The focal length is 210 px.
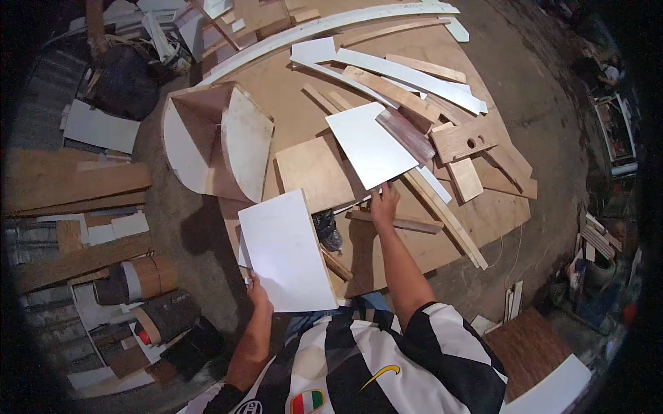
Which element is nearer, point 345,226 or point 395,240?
point 395,240

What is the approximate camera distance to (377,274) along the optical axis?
0.683 meters

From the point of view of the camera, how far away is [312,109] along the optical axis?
726 mm

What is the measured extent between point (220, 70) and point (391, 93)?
0.754m

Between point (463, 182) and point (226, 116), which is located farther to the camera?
point (463, 182)

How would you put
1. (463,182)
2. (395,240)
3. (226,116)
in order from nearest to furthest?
(226,116) < (395,240) < (463,182)

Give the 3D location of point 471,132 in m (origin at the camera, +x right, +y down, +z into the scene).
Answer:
(0.517, -0.244, 0.618)

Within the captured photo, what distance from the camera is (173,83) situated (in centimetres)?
180.1

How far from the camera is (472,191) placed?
2.023ft

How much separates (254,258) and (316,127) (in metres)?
0.498

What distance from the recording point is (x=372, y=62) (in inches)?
26.84

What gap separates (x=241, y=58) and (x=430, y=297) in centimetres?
110.1

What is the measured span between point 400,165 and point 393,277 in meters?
0.344

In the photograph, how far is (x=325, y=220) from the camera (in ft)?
2.216

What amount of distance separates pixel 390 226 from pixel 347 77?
0.547 metres

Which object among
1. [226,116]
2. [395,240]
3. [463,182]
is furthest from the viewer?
[463,182]

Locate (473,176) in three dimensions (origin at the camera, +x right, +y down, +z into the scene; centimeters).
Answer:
(50.8, -8.2, 61.6)

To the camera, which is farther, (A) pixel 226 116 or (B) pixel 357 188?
(B) pixel 357 188

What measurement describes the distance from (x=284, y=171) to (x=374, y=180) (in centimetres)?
30.0

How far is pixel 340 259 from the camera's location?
0.701 meters

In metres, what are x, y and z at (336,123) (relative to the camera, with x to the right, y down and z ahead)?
(0.022, -0.241, 0.646)

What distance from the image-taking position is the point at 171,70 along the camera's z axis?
62.51 inches

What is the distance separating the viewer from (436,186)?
2.149ft
